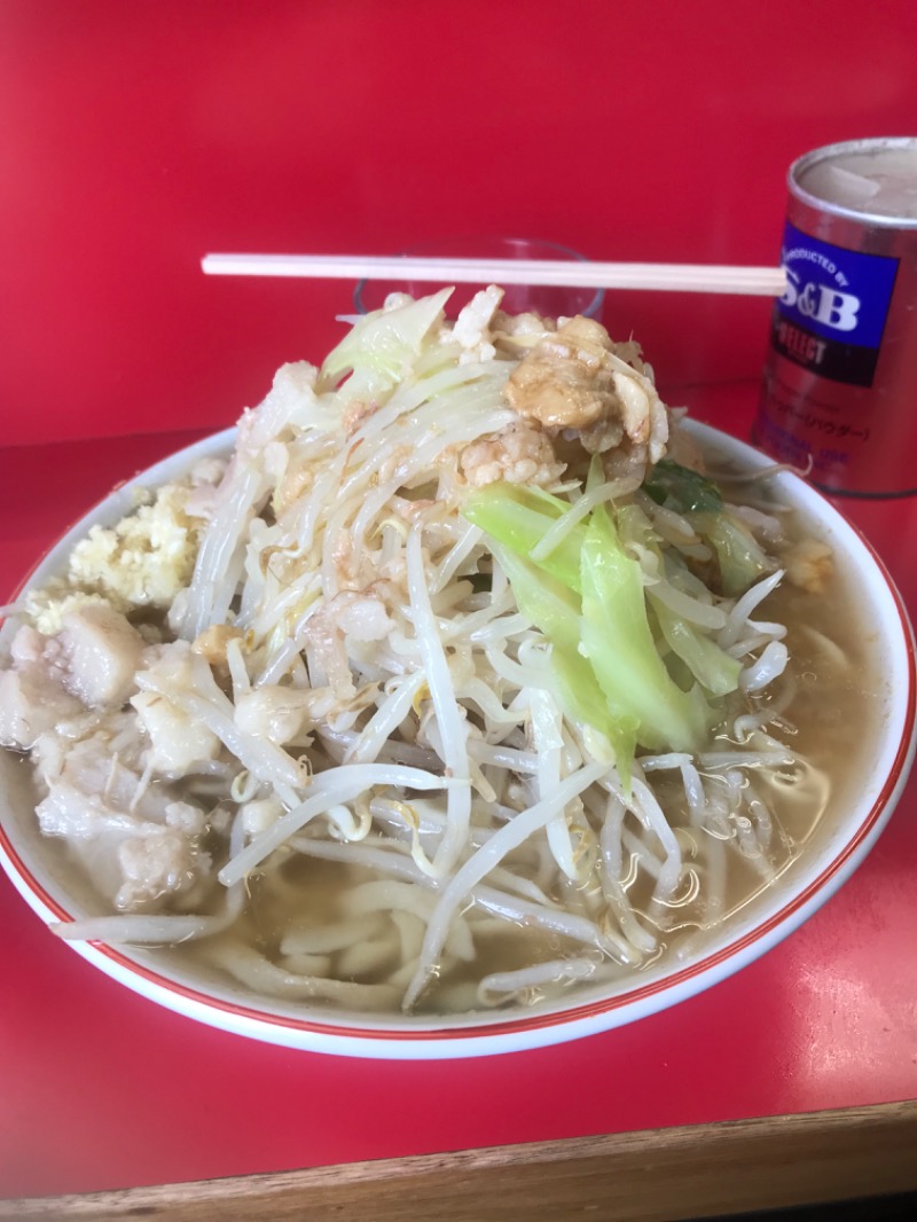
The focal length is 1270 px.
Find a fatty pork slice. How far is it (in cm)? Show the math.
Position in the image: (119, 814)
Opposite edges: (60, 728), (175, 897)
Apparent span = √((175 - 60)² + (897 - 728)²) = 204 px
Real span ≈ 5.6 cm
Distance from the camera = focal length · real span / apparent span = 1270 · 5.6 / 204 = 34.9 cm
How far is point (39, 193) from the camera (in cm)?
47.9
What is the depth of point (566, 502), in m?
0.347
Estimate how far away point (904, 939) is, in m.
0.361
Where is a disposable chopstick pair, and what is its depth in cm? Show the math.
Position in the image: (500, 274)
Opposite edges: (202, 264), (784, 279)
Apparent span = √((784 - 202)² + (279 - 264)²) = 582 px
Real span ≈ 18.2 cm
Distance from the camera = focal length · real span / apparent span = 1270 · 18.2 / 582 = 39.7 cm
